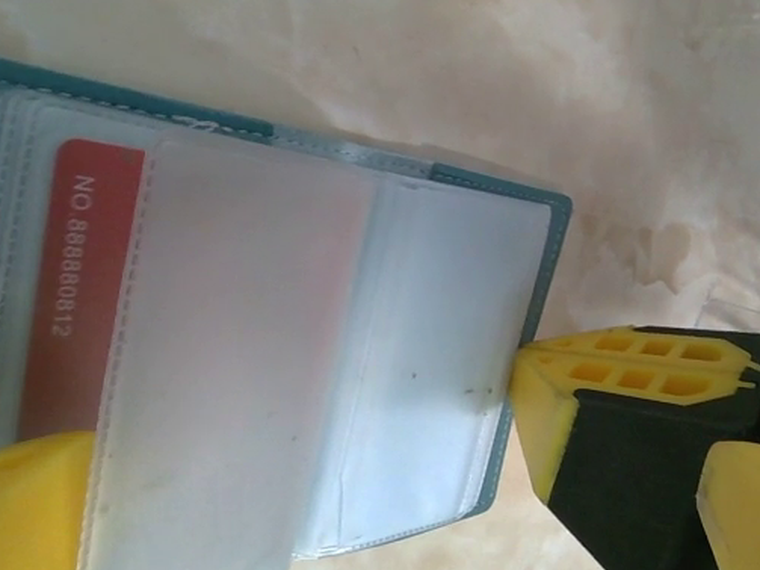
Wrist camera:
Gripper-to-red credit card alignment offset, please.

6.0 centimeters left / 1.7 centimeters up

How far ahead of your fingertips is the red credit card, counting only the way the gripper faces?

1.5 centimeters

